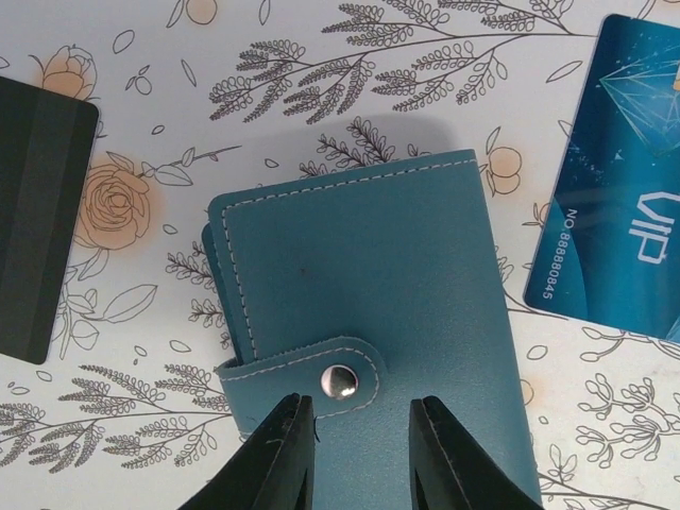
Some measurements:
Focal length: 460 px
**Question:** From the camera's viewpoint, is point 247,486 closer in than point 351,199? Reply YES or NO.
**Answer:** YES

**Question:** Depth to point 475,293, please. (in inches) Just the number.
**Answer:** 4.7

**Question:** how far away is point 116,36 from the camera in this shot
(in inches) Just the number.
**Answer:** 5.4

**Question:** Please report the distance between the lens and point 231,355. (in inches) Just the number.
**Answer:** 5.7

